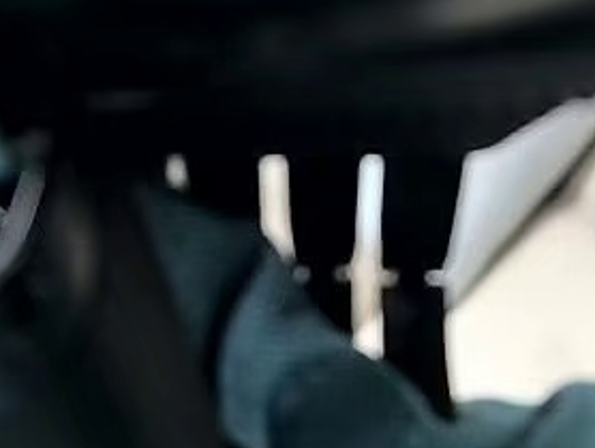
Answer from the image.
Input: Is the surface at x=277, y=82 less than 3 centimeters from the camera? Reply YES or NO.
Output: NO.
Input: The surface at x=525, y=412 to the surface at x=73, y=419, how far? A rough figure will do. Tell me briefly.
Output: Approximately 7 centimeters.
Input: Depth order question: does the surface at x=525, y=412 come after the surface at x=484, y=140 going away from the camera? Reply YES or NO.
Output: YES.
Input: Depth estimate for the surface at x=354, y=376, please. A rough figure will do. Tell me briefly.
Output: About 10 centimeters.
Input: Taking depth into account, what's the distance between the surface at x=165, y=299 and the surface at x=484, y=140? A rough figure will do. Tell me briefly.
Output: Roughly 4 centimeters.
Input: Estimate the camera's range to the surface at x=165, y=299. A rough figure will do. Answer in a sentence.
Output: It's about 7 centimeters away.
